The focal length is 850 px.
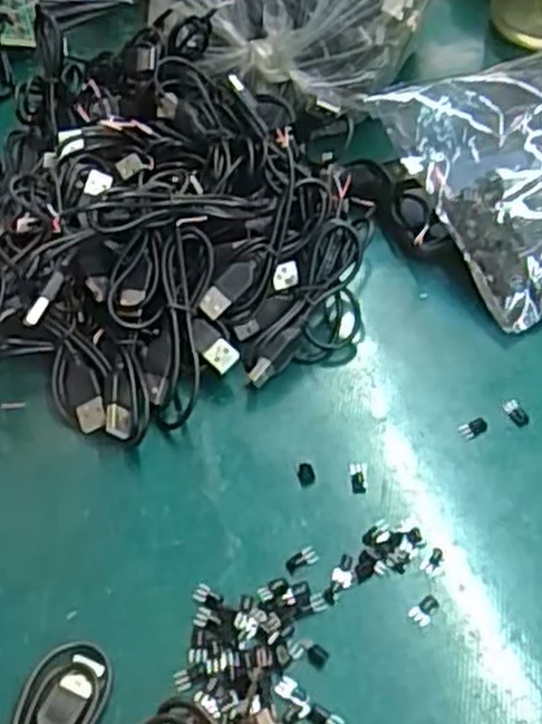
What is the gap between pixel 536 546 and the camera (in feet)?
1.17

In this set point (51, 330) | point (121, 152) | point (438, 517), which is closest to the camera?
point (438, 517)

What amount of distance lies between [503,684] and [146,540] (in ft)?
0.47

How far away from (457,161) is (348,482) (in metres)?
0.19

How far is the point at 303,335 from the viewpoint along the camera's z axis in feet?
1.34

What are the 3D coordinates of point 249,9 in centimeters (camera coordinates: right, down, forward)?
(-1.2, -19.2, 44.5)

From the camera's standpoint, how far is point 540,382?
0.40 meters

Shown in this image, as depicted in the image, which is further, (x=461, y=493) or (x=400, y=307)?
(x=400, y=307)

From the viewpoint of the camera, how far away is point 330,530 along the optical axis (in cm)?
36.0

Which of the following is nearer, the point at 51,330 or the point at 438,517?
the point at 438,517

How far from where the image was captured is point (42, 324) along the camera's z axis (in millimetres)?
397

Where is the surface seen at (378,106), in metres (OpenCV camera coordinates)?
(0.057, -0.134, 0.437)

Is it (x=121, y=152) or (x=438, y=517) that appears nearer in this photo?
(x=438, y=517)

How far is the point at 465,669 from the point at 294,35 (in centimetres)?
32.0

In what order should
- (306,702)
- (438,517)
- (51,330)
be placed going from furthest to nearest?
1. (51,330)
2. (438,517)
3. (306,702)

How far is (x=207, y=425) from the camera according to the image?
394mm

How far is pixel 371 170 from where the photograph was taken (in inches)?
18.77

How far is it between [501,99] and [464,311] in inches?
4.47

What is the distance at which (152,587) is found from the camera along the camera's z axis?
0.34 metres

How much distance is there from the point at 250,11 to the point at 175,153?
91mm

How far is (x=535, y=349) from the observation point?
41.4cm

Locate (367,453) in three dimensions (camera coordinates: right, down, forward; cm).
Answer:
(4.2, 3.9, 38.1)

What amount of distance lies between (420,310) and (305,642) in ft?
0.58
